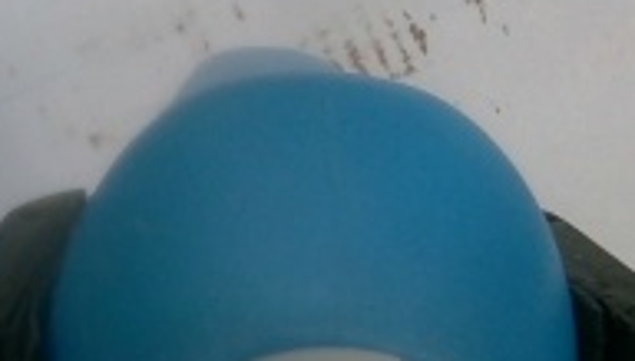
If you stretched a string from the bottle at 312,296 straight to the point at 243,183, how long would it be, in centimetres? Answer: The distance is about 1.4 centimetres.
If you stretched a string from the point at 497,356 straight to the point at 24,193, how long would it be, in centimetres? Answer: The distance is about 35.4 centimetres.
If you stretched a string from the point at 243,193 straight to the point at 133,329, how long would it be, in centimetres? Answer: The distance is about 1.8 centimetres.
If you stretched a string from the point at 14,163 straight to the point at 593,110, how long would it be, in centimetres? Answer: The distance is about 31.3 centimetres.
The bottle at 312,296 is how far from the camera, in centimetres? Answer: Around 7.0 centimetres.
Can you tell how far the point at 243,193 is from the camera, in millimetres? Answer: The depth is 76 millimetres.
